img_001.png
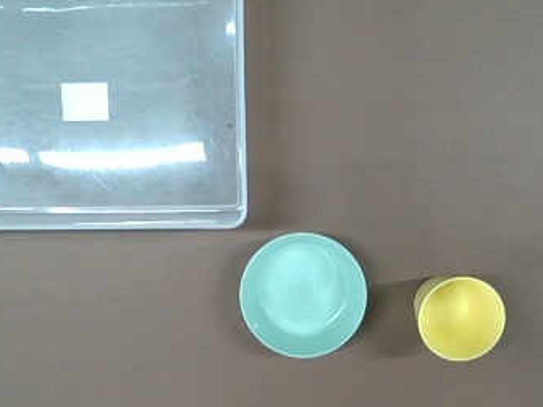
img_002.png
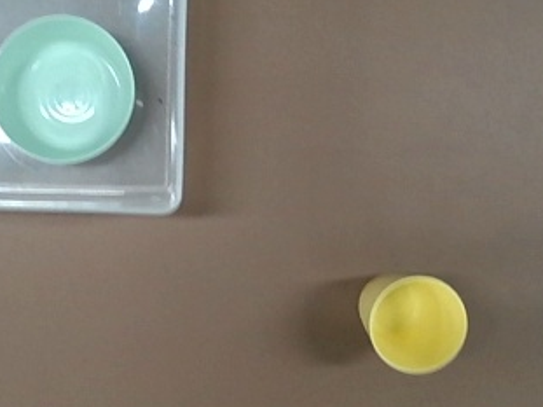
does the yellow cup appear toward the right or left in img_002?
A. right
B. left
A. right
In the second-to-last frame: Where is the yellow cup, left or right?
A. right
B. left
A. right
